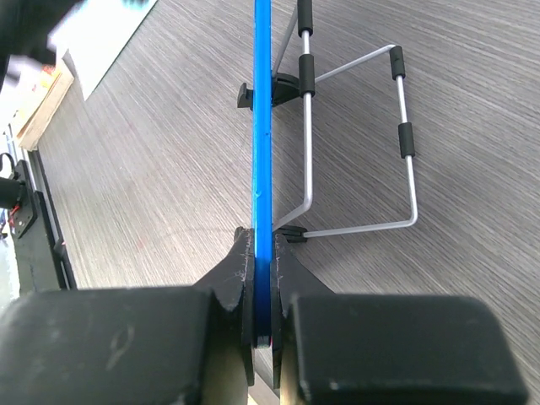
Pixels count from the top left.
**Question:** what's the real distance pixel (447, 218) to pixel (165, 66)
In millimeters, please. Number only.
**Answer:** 455

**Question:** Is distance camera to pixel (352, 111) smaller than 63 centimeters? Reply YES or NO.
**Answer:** YES

